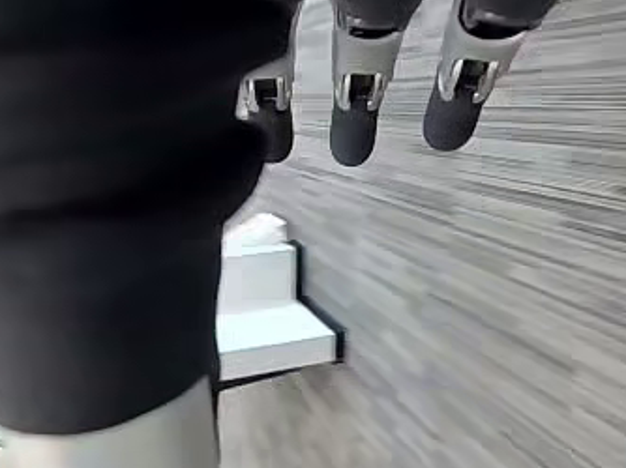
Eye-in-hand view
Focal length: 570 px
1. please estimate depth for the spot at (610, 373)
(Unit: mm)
The camera is 860 mm from the spot at (610, 373).
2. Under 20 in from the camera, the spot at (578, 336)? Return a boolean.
False
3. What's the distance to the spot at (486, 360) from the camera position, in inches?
About 44.3 in.
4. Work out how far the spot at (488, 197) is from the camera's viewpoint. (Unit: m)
It's about 1.037 m away.
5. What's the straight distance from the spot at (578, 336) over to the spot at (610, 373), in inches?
Looks like 2.7 in.
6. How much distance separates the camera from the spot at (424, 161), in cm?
About 120.9 cm.
